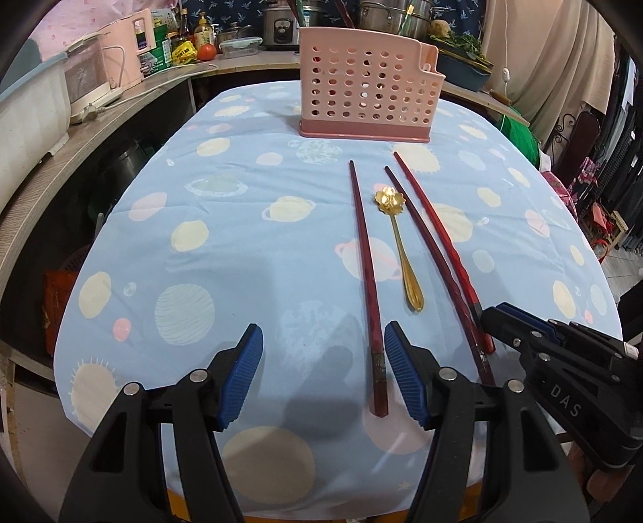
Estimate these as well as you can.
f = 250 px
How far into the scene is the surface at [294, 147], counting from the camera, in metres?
0.271 m
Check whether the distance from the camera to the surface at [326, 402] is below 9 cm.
no
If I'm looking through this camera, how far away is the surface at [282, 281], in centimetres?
16.8 cm
